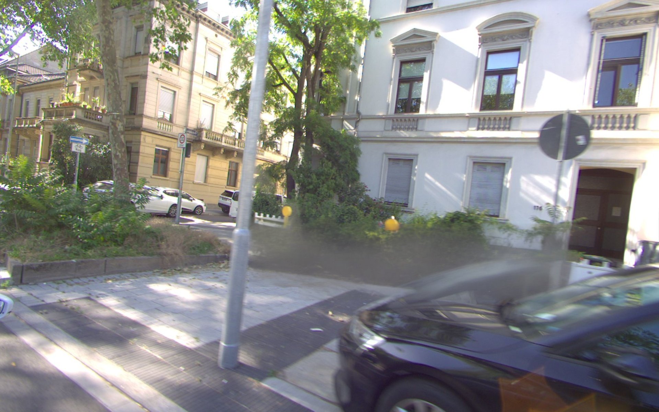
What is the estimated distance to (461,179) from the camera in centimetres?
1209

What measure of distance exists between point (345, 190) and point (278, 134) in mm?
3242

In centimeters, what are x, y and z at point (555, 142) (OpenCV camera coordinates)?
(299, -93, 452)

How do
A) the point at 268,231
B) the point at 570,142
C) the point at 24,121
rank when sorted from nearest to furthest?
the point at 570,142 < the point at 268,231 < the point at 24,121

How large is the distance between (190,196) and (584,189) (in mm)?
20621

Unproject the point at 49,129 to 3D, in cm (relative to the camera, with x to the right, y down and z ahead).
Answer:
(-2019, -588, 2426)

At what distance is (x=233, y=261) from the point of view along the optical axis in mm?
7277

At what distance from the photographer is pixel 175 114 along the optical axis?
2424 centimetres

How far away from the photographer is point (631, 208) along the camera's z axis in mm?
11757

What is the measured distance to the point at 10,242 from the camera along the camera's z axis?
5.40m

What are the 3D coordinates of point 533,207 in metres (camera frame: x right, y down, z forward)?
(6.56, -0.24, 10.98)

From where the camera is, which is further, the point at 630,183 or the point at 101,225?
the point at 630,183

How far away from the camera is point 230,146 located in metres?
26.7

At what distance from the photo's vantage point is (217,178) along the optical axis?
89.5ft

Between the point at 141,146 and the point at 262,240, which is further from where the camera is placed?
the point at 141,146

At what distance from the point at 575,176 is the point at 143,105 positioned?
24062 millimetres

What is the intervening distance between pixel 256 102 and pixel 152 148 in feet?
77.0

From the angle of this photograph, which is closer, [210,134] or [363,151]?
[363,151]

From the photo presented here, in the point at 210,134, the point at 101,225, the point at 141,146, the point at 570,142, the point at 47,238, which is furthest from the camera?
the point at 210,134

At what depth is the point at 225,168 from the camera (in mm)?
27824

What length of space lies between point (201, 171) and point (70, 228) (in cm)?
2124

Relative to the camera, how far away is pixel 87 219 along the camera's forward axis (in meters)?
6.01

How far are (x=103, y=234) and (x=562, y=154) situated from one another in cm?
739
